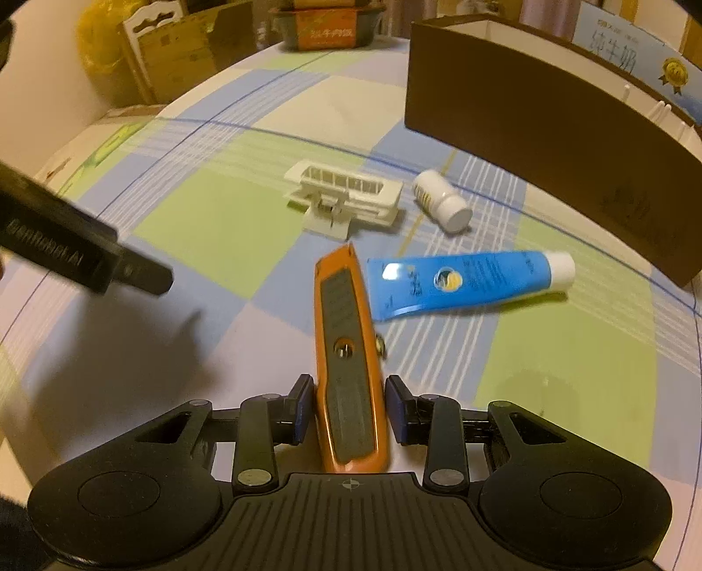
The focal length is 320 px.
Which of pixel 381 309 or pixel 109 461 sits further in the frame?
pixel 381 309

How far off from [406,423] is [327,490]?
4.3 cm

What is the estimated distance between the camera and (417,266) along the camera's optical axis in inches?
6.94

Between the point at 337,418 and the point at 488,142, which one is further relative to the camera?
the point at 488,142

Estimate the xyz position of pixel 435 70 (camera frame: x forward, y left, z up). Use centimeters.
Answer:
(19.2, -6.3, 17.1)

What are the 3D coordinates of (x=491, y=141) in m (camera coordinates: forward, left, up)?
(0.224, -0.114, 0.130)

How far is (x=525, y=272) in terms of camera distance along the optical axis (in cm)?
16.1

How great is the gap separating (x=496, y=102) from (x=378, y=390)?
0.219 meters

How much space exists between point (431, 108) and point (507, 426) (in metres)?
0.241

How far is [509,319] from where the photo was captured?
176 millimetres

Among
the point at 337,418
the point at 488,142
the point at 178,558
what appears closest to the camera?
the point at 178,558

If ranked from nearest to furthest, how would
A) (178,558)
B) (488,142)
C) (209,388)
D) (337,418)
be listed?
(178,558), (337,418), (209,388), (488,142)

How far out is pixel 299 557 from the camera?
0.038 m

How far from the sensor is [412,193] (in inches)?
8.80

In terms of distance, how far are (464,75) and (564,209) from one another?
138mm

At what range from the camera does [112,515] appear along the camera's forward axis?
1.45 inches

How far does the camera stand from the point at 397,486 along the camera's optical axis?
5.6cm

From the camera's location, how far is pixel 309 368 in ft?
0.539

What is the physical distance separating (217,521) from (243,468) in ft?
0.052

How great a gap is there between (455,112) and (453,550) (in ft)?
0.879

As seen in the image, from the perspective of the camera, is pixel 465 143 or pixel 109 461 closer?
pixel 109 461

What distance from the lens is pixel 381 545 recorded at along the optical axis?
0.041 m

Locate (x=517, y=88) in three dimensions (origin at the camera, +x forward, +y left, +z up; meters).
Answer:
(0.174, -0.119, 0.153)
